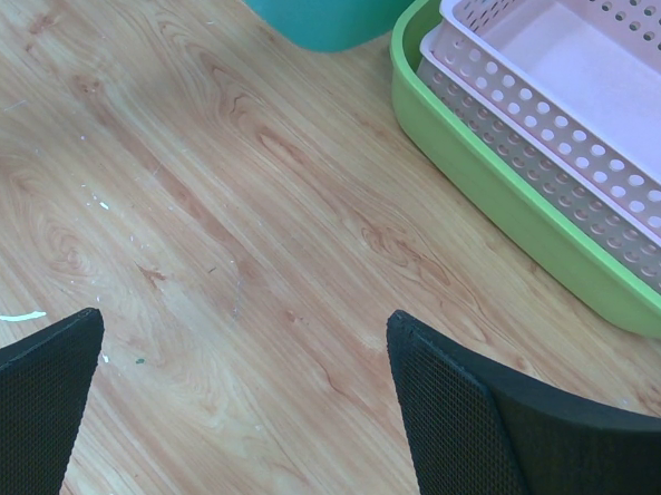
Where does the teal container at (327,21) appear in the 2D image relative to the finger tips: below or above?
above
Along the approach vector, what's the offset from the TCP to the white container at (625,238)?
14.6 cm
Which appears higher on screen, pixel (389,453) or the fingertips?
the fingertips
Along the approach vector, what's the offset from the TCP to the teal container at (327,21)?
37.8 cm
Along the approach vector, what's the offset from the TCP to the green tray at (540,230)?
16.4 cm
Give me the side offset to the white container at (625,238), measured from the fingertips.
right: 26.0 cm
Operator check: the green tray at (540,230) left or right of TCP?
right
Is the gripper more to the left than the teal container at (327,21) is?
yes
